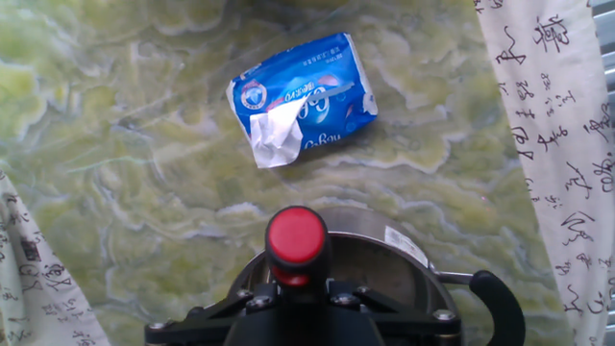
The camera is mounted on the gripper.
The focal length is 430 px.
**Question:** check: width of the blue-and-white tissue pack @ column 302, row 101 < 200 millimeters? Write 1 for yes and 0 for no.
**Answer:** 1

